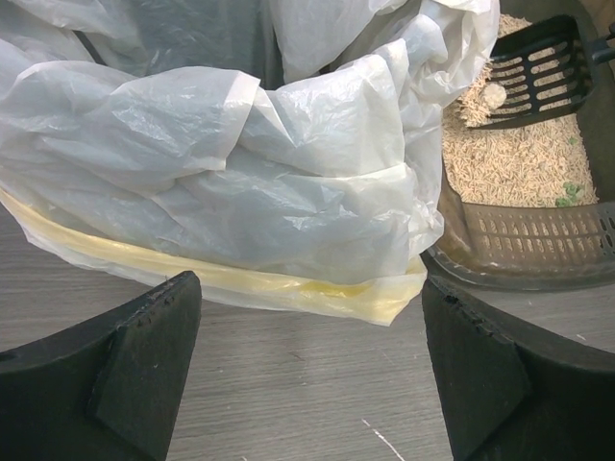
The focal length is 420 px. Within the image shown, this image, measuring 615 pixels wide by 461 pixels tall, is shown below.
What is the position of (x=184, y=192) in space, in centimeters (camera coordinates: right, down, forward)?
(-4.8, -1.5, 16.4)

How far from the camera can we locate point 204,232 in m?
0.17

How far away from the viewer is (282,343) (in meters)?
0.37

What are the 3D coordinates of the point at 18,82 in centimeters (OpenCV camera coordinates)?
(-8.6, -4.4, 12.5)

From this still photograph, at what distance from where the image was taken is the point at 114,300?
35.7cm

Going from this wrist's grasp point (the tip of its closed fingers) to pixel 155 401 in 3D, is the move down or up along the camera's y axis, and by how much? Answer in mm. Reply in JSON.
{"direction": "down", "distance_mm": 26}

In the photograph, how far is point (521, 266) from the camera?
340mm

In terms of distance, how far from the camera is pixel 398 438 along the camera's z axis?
35.5 cm

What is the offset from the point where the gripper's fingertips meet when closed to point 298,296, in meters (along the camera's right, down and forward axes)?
(-0.005, 0.012, 0.045)

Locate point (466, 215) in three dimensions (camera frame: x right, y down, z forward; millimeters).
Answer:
(135, -13, 347)

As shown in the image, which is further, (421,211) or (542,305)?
(542,305)

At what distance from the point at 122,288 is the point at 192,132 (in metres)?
0.27

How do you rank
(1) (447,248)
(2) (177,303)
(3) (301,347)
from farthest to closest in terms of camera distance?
(3) (301,347), (1) (447,248), (2) (177,303)

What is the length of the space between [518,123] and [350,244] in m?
0.31

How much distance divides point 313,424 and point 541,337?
0.30 metres

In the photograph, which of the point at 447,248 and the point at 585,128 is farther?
the point at 585,128

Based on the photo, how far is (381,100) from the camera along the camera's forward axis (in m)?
0.15

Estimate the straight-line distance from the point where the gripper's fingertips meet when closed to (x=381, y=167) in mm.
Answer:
55

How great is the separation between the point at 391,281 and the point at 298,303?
0.05 metres

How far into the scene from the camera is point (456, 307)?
10.9 cm

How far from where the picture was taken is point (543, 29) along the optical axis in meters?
0.39

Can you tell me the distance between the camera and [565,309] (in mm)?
413

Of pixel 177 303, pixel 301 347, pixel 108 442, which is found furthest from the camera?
pixel 301 347

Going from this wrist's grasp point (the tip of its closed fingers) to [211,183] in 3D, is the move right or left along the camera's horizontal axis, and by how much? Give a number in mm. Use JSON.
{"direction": "left", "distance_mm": 37}

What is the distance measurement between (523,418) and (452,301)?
0.140 ft

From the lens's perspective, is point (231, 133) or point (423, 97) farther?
point (423, 97)

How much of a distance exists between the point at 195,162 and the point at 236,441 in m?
0.28
